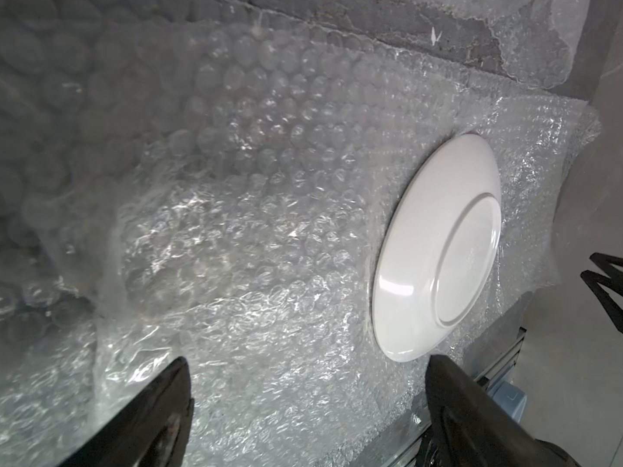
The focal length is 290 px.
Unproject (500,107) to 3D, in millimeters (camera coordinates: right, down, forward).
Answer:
(165, -104, 251)

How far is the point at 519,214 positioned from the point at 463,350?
180 millimetres

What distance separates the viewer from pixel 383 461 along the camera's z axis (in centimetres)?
31.4

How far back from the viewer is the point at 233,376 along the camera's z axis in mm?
149

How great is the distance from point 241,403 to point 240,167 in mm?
116

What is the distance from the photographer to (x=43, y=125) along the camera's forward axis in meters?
0.080

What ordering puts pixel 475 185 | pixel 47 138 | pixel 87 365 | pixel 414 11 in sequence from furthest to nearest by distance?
1. pixel 475 185
2. pixel 414 11
3. pixel 87 365
4. pixel 47 138

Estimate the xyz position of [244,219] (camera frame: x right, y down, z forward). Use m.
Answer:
(-0.029, -0.006, 0.128)

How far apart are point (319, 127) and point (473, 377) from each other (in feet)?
1.683

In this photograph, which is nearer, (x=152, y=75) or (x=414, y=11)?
(x=152, y=75)

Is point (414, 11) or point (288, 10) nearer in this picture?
point (288, 10)

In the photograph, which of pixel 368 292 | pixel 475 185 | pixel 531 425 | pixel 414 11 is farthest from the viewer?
pixel 531 425

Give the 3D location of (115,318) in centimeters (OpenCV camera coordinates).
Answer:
(-7.1, 2.9, 10.7)

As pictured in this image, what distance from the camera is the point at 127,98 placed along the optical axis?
0.090 metres

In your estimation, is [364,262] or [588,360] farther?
[588,360]

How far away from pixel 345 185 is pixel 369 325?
0.344 feet

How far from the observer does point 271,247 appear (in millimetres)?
141

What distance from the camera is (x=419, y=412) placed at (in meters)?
0.339

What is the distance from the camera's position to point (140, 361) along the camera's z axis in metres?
0.117

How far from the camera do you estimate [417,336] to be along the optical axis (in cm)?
26.5

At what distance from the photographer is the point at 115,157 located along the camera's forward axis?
0.304ft

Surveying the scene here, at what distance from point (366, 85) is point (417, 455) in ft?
1.366
